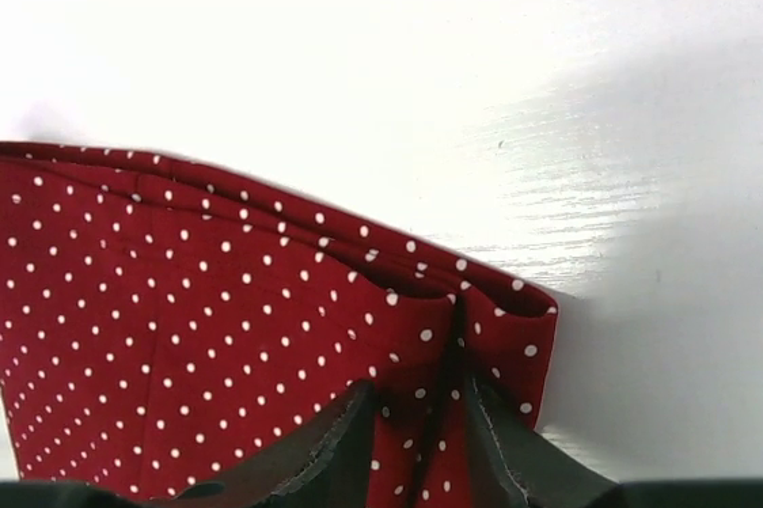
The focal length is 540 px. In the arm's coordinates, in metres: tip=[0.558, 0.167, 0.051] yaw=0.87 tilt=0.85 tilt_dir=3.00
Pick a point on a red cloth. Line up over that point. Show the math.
Red cloth: at (188, 303)
Where the gripper would land: (420, 388)
Gap right in the image ≈ -0.094 m
Gap up in the image ≈ 0.019 m
Image right, in the arm's axes = (cos(yaw), sin(yaw)) = (cos(0.87), sin(0.87)) = (0.645, 0.764)
Image up, in the arm's axes = (-sin(yaw), cos(yaw)) = (-0.764, 0.645)
Move = gap right × image right + gap up × image up = -0.094 × (0.645, 0.764) + 0.019 × (-0.764, 0.645) = (-0.075, -0.060) m
Goal = tip + move = (0.558, 0.167) + (-0.075, -0.060) = (0.483, 0.107) m
Distance to move = √((-0.075)² + (-0.060)²) = 0.096 m
Lined up already (within 0.02 m)? 0.096 ≥ 0.02, so no
